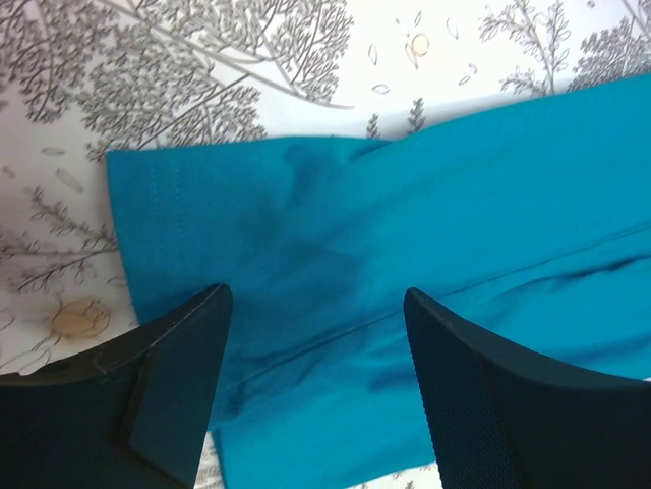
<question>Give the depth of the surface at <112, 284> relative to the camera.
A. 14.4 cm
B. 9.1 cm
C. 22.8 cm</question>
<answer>A</answer>
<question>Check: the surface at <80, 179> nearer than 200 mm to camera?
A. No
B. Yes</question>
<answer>B</answer>
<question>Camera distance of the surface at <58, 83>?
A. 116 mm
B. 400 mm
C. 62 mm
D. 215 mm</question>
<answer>A</answer>
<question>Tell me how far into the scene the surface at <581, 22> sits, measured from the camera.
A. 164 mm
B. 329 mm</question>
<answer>A</answer>
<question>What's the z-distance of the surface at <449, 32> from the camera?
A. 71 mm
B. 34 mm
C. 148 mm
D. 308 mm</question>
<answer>C</answer>
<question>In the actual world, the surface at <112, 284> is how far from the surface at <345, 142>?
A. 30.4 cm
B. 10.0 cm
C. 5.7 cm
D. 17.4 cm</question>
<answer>B</answer>
